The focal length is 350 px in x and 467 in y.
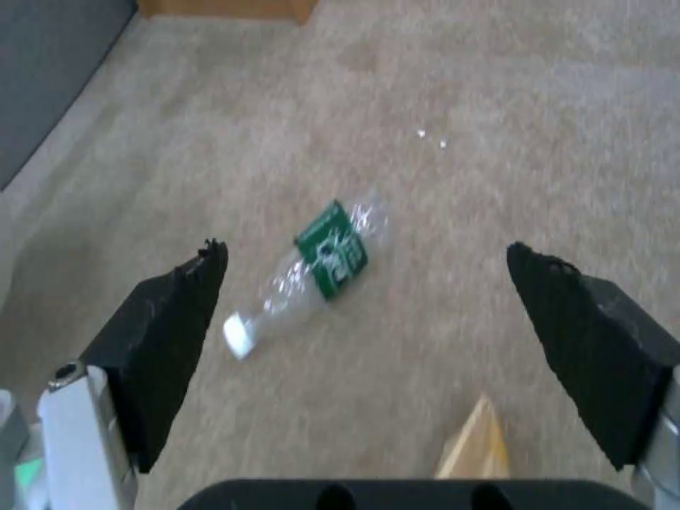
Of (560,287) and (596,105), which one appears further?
(596,105)

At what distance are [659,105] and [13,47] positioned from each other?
0.906 meters

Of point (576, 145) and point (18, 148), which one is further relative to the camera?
point (18, 148)

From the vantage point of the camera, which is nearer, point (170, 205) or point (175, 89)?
point (170, 205)

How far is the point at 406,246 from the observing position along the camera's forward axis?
0.368 m

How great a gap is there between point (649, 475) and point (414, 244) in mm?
298

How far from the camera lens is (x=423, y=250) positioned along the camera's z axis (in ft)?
1.184

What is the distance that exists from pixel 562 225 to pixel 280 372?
0.301 metres

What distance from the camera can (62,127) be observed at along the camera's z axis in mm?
613

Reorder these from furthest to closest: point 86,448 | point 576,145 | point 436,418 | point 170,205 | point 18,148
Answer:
point 18,148 → point 170,205 → point 576,145 → point 436,418 → point 86,448

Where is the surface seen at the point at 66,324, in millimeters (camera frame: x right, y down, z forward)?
(-338, 62, 419)

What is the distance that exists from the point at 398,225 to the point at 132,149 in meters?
0.442

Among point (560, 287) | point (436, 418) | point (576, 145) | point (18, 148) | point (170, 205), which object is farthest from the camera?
point (18, 148)

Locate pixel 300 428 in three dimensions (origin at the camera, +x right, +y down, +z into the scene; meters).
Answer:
(-0.036, 0.117, 0.311)

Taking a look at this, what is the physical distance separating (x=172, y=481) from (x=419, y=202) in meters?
0.324

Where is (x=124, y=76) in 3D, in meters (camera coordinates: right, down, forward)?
(-0.412, -0.257, 0.647)

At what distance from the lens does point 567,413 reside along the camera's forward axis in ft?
0.895

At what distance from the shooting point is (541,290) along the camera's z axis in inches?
4.10

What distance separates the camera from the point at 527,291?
11.2 centimetres

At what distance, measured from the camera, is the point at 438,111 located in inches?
17.44

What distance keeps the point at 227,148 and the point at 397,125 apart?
0.243 metres

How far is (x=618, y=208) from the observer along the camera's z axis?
1.104 feet

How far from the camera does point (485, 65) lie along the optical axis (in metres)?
0.462
